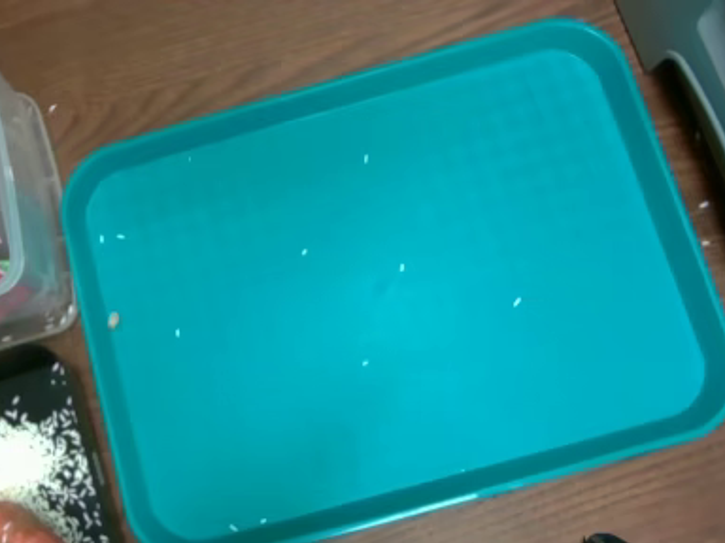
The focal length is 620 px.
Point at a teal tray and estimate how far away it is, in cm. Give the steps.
Position in the image: (384, 253)
Edges: (96, 374), (684, 212)
Size in the image = √((684 - 96)² + (374 - 212)²) = 610 px
Physical size ≈ 41.1 cm
Depth = focal length × physical size / size in the image = 620 × 41.1 / 610 = 41.8 cm
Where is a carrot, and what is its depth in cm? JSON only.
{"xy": [19, 534], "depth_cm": 39.0}
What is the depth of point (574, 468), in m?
0.388
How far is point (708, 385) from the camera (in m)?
0.399
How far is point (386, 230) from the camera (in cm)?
43.2
